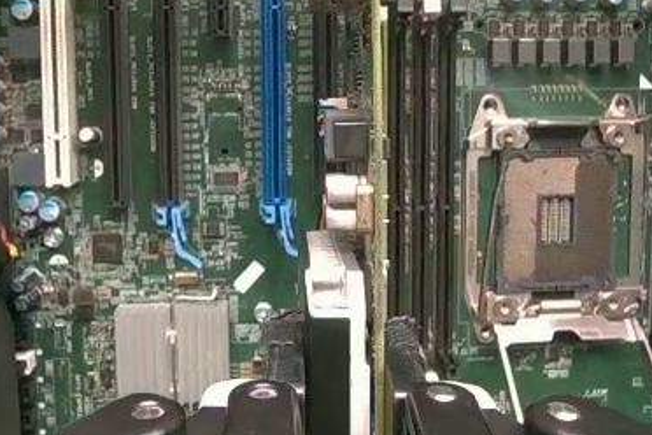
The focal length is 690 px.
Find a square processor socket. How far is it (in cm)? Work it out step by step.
Position in the image: (558, 195)
Opposite edges: (553, 292), (559, 154)
Span in pixels = sqrt((559 - 553)**2 + (292 - 154)**2) = 138 px
Real span ~ 5.8 cm
Depth = focal length * real span / span in pixels = 690 * 5.8 / 138 = 29.0 cm
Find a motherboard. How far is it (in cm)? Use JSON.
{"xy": [177, 99], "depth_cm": 27.0}
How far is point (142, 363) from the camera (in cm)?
27.3
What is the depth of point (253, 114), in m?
0.274
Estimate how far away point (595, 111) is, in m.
0.284
